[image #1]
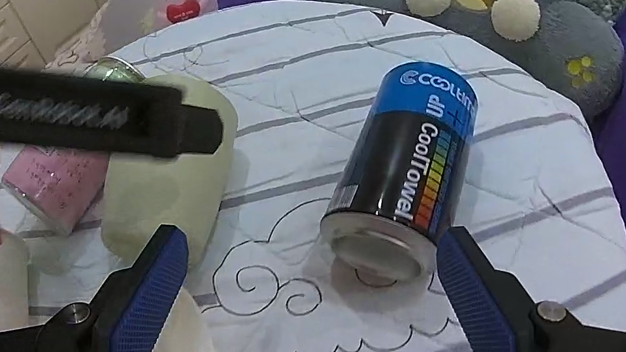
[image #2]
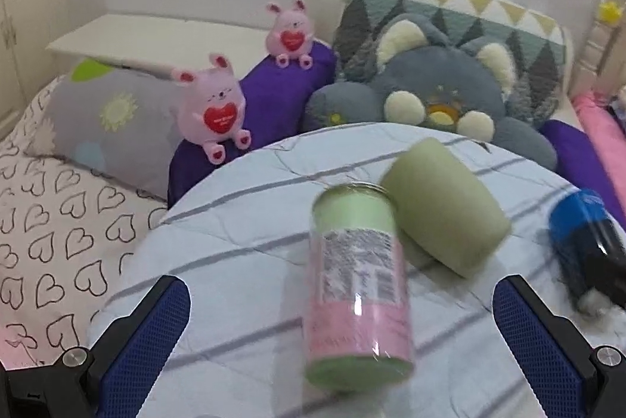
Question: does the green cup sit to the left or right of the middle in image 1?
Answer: Left

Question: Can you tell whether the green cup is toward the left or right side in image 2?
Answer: Right

